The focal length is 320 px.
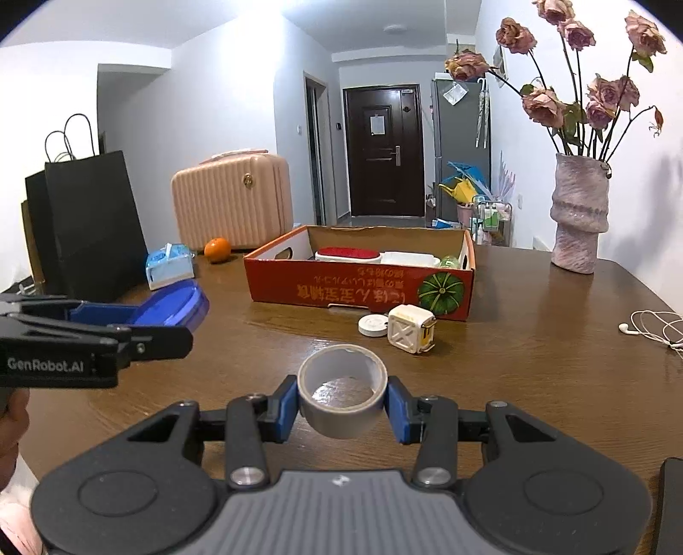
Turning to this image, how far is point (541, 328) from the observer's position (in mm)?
361

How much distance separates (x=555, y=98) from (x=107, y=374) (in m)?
0.591

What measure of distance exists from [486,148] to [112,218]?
3.081 metres

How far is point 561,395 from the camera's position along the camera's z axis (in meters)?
0.248

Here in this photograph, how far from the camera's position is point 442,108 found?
252.2 cm

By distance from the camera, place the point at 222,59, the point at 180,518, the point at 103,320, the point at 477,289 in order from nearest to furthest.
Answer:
the point at 180,518
the point at 103,320
the point at 477,289
the point at 222,59

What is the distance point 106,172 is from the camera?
51.5 cm

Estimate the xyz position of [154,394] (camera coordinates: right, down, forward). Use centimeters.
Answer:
(-20.5, 9.5, 29.3)

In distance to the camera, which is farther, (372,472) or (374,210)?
(374,210)

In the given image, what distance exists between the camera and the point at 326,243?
2.132 feet

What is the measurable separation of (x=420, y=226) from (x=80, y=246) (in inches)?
164.97

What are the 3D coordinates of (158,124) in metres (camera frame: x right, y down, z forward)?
(-2.174, -2.162, 2.832)

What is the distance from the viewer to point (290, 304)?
47.1 cm

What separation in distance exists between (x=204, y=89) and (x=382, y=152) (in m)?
2.831

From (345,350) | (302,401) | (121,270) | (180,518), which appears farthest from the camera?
(121,270)

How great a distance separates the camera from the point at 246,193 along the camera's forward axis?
68.6cm

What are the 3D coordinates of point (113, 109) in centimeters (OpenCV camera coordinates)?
(-314.2, -271.1, 284.8)

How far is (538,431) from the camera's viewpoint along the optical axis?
0.073 metres

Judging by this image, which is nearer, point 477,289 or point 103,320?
point 103,320

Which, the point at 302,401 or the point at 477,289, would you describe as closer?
the point at 302,401

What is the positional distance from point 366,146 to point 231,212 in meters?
4.443

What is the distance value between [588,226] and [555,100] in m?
0.264

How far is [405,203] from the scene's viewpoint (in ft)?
15.579
